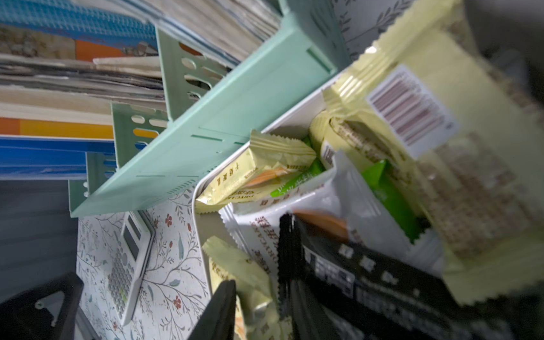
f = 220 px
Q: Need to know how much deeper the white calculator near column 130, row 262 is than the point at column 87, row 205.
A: 9.5 cm
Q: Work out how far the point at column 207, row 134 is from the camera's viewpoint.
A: 12.8 cm
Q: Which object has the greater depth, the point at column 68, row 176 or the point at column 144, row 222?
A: The point at column 144, row 222
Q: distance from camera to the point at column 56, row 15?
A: 11.2 cm
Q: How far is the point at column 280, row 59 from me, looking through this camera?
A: 8.5 cm
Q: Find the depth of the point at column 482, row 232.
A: 6.2 cm
